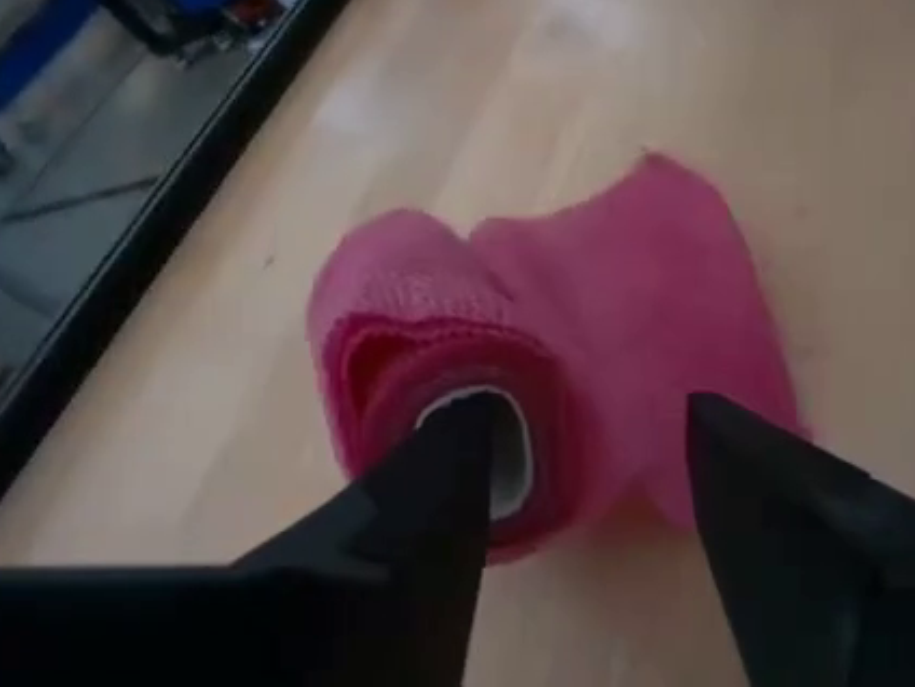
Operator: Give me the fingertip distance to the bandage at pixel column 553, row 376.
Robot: Around 0.9 centimeters to the bandage at pixel column 553, row 376.
